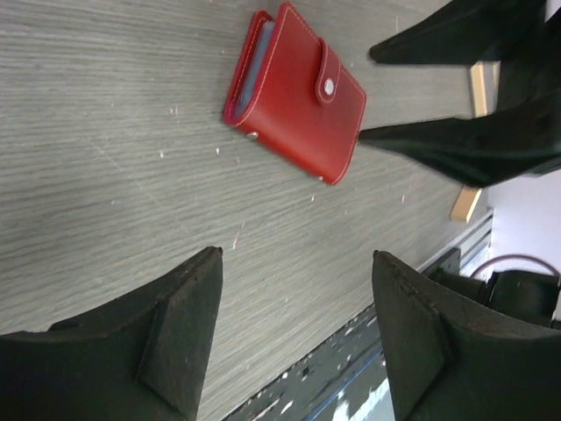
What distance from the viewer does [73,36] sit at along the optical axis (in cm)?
15.6

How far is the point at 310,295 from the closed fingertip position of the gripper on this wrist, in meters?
0.160

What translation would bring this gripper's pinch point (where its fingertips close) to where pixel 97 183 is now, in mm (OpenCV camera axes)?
(-86, -31, 22)

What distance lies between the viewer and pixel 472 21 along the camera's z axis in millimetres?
182

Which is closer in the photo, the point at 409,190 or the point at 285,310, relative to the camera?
the point at 285,310

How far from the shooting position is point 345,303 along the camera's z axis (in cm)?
34.3

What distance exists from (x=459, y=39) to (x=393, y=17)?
16.0cm

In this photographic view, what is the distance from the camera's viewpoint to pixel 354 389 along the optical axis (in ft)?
1.223

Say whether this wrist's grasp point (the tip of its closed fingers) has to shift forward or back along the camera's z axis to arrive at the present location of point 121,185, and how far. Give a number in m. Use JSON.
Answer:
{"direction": "forward", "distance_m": 0.029}

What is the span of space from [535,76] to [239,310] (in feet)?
0.682

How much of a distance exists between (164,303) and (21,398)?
0.042m

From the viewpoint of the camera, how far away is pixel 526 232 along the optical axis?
67.0 centimetres

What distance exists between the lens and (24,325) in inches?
6.20

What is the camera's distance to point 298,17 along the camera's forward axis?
21.9cm

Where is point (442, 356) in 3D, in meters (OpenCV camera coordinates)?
(0.033, 0.030, 0.075)

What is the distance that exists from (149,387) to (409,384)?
64mm

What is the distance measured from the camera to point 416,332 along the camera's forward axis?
0.092m

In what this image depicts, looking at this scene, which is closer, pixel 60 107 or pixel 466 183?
pixel 60 107

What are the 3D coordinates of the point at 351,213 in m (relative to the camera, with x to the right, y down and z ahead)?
(0.062, 0.003, 0.328)

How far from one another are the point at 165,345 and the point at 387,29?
0.332 metres

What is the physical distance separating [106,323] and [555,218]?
29.85 inches

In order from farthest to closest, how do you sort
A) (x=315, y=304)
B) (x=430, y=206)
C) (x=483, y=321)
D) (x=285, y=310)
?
(x=430, y=206) → (x=315, y=304) → (x=285, y=310) → (x=483, y=321)

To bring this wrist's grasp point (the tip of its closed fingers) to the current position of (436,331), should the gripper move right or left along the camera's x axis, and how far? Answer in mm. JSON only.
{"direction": "right", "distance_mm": 27}

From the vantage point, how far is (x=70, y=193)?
0.163 meters

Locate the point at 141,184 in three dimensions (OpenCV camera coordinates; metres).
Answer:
(-0.066, -0.012, 0.185)

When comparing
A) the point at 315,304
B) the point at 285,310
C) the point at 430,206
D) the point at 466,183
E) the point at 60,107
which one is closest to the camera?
the point at 60,107

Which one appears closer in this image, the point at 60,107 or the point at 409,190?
the point at 60,107
